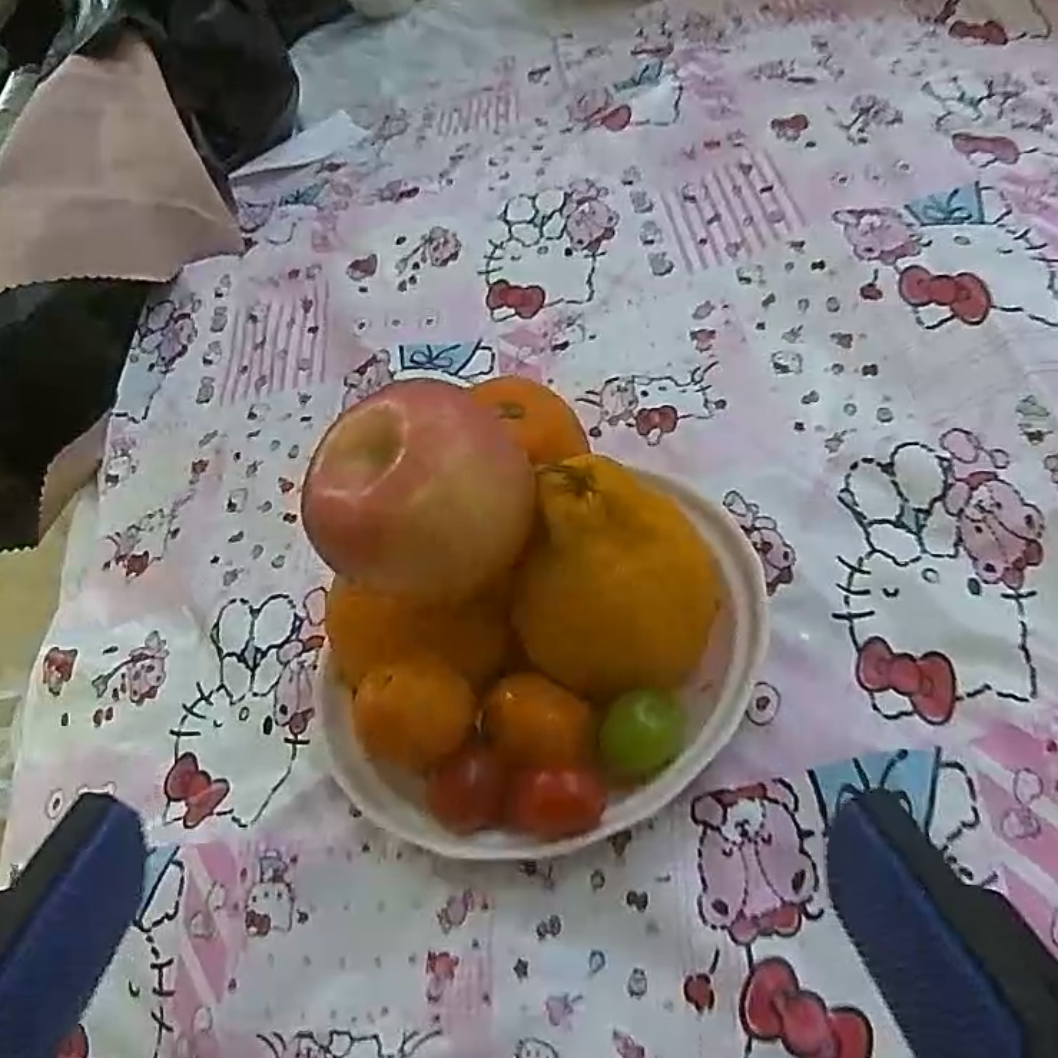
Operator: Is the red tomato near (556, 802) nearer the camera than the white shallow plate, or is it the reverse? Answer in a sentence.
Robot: Of the two, the red tomato near (556, 802) and the white shallow plate, the one nearest the camera is the red tomato.
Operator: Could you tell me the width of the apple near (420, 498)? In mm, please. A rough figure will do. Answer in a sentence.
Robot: Measured across, the apple near (420, 498) comes to 82 mm.
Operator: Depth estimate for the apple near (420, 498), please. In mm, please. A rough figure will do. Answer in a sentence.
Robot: The apple near (420, 498) lies at roughly 283 mm from the camera.
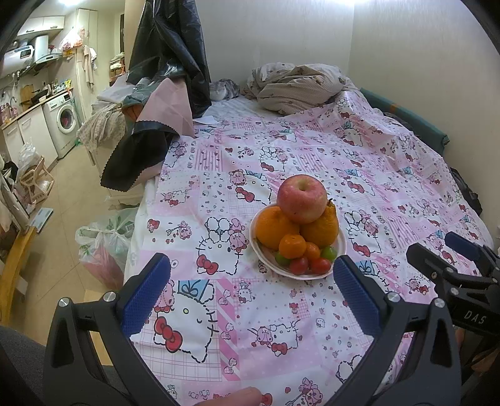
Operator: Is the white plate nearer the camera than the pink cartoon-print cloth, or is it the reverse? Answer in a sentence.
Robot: Of the two, the white plate and the pink cartoon-print cloth, the one nearest the camera is the pink cartoon-print cloth.
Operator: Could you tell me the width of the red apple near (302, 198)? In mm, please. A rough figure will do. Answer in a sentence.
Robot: Measured across, the red apple near (302, 198) comes to 80 mm.
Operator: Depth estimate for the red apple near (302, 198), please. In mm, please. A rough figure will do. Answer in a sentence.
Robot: The red apple near (302, 198) lies at roughly 279 mm from the camera.
